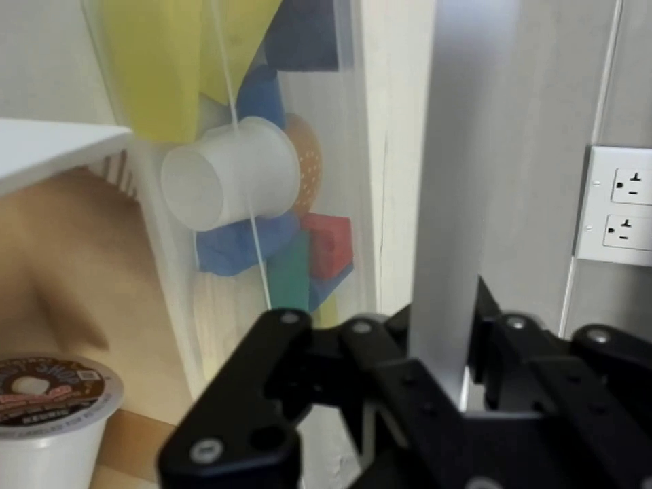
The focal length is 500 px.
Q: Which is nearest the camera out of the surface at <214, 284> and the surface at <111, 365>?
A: surface at <111, 365>
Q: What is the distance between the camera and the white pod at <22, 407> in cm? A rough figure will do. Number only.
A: 15
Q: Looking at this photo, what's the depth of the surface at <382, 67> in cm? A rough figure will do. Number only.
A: 48
